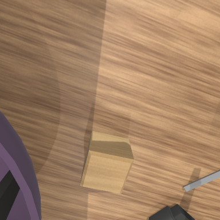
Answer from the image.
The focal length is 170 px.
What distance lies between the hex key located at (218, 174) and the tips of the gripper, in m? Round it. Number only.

0.07

